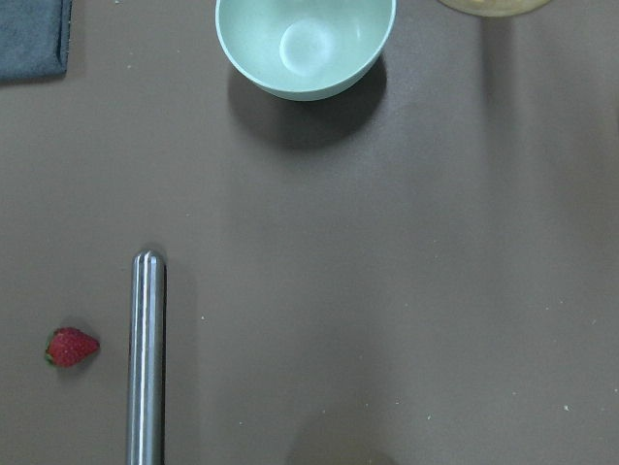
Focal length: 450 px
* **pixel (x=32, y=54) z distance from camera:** 40.3 centimetres.
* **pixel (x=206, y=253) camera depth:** 36.8 centimetres.
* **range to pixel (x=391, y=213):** 35.5 centimetres.
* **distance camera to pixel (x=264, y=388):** 34.6 centimetres.
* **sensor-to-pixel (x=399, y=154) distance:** 36.2 centimetres.
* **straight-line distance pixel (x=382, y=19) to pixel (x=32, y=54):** 31.2 centimetres.
